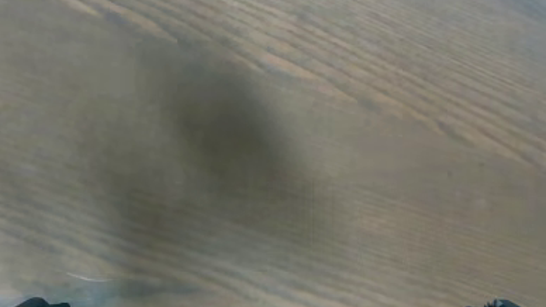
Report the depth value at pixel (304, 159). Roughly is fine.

36 cm

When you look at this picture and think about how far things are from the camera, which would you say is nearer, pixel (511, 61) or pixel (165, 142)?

pixel (165, 142)

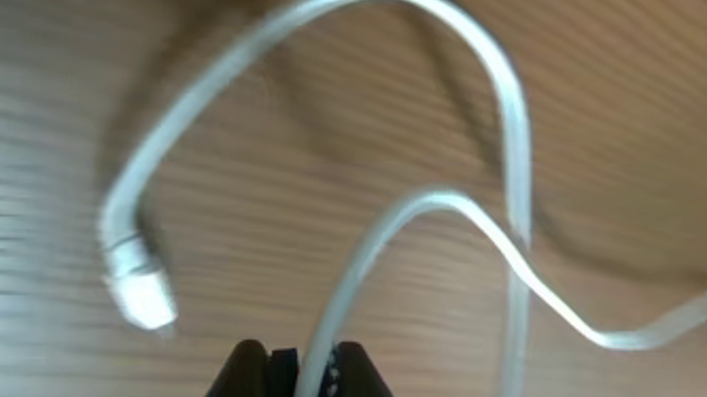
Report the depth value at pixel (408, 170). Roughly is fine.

17 cm

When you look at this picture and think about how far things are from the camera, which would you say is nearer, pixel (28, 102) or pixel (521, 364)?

pixel (28, 102)

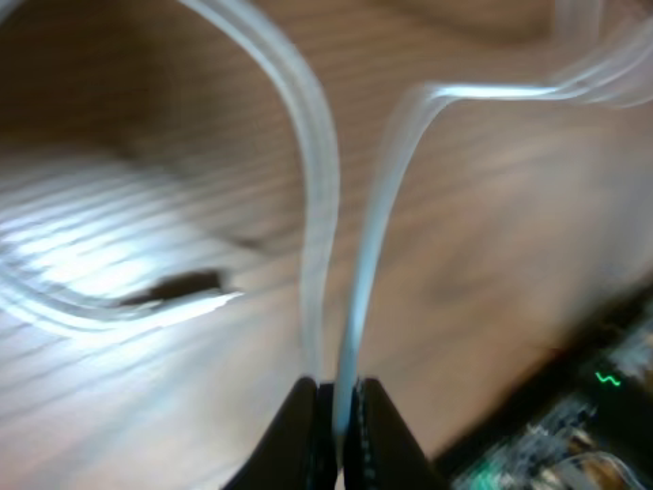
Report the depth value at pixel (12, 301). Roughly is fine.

11 cm

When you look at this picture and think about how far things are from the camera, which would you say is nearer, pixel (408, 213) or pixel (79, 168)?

pixel (79, 168)

